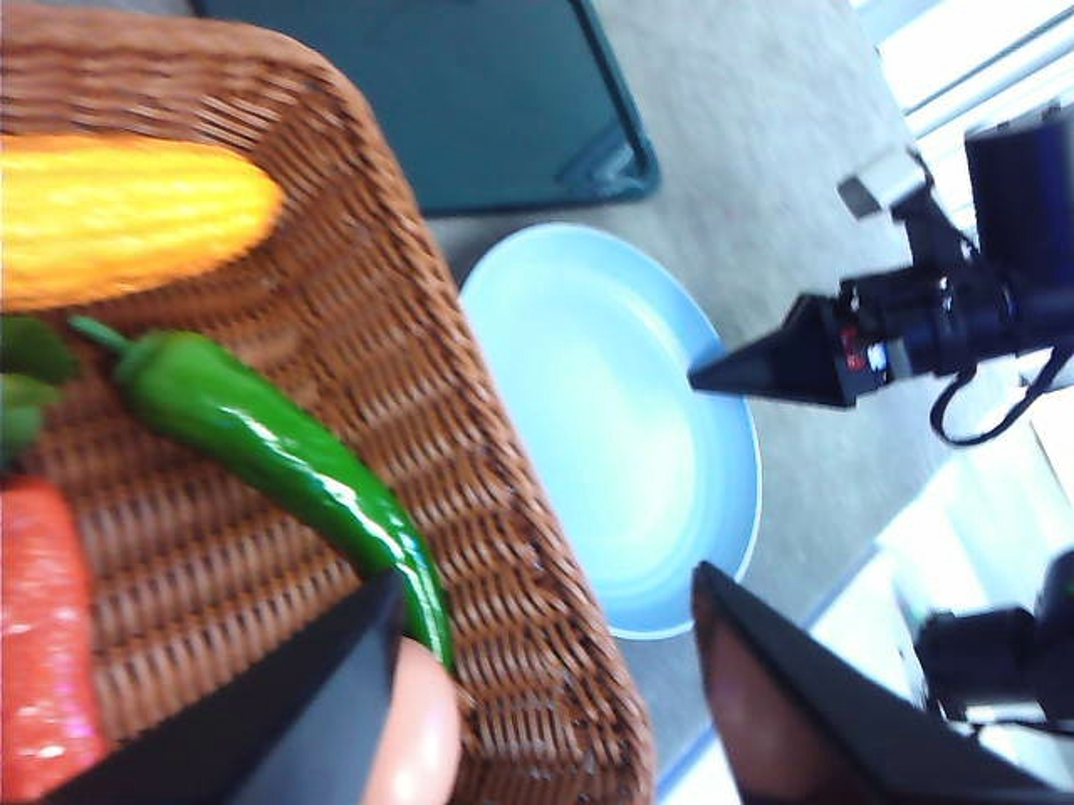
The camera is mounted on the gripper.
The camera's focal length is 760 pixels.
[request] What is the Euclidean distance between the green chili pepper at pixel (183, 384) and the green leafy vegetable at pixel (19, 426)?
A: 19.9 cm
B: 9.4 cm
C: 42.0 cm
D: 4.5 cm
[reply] D
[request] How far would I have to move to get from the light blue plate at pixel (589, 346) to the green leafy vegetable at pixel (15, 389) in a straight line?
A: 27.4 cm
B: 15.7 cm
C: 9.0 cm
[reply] A
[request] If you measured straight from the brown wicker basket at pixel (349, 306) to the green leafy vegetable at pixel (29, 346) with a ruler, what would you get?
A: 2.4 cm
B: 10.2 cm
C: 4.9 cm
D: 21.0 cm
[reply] B
